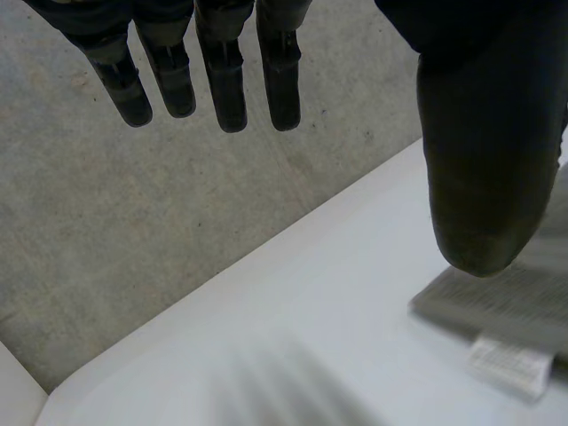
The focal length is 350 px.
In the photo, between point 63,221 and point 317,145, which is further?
point 317,145

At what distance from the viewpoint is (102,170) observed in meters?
0.594

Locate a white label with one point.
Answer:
[509, 364]

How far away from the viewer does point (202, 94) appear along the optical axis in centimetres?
64.8

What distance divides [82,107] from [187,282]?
0.352m

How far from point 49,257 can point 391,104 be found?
2.476ft

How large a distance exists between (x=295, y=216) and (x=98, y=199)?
1.203 feet

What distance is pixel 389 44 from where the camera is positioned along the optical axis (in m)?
0.795

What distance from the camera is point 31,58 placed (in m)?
0.550

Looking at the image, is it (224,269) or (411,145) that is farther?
(411,145)

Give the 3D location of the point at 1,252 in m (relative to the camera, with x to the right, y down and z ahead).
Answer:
(-0.449, 0.058, 0.547)

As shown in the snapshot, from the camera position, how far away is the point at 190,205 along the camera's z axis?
0.650m

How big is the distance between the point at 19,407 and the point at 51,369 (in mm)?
103

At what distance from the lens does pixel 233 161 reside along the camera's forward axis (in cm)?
67.7

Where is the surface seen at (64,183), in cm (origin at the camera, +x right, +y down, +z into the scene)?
(-36.6, -5.4, 57.4)

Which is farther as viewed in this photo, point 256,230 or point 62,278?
point 256,230

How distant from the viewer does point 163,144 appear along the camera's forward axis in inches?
24.71

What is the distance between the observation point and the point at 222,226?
2.213 ft
